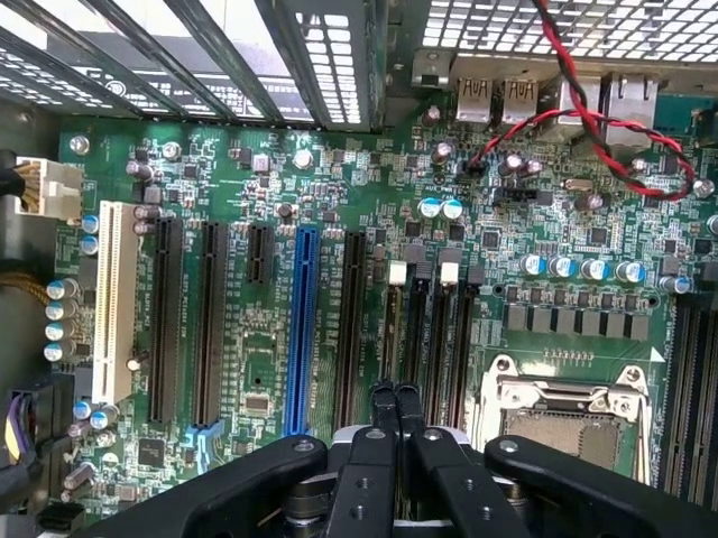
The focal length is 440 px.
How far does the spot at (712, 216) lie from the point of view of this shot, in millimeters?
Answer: ~185 mm
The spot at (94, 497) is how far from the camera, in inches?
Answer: ~8 in
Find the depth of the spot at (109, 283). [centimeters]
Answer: ~18 cm
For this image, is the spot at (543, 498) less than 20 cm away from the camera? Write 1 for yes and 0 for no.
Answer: 1
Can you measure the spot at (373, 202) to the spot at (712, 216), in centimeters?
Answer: ~14 cm
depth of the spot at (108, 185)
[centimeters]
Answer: ~19 cm
